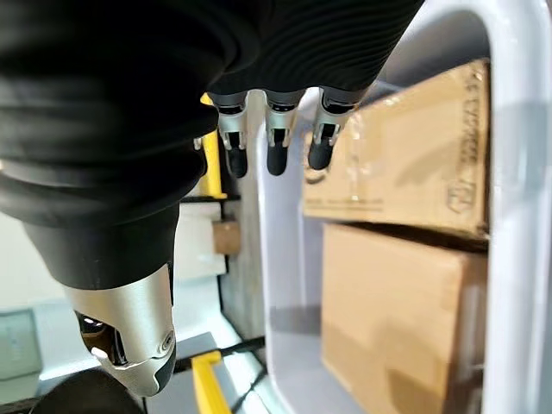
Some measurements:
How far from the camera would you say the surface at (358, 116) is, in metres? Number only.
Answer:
0.335
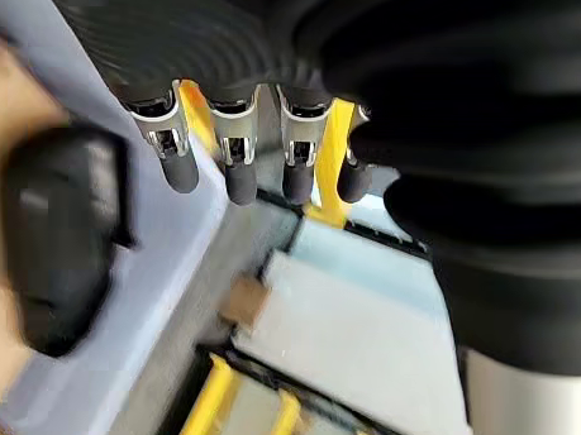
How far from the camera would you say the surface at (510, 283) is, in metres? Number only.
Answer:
0.059
